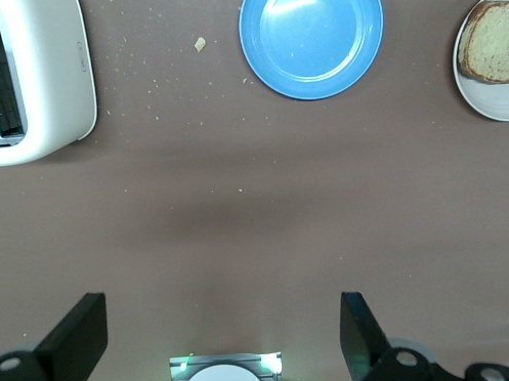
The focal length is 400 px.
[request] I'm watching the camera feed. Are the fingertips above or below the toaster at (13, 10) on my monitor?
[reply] Below
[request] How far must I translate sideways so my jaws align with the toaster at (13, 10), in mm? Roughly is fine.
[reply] Left by 225 mm
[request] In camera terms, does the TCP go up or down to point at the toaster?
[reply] Up
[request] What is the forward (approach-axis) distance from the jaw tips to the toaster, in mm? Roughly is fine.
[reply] 244 mm
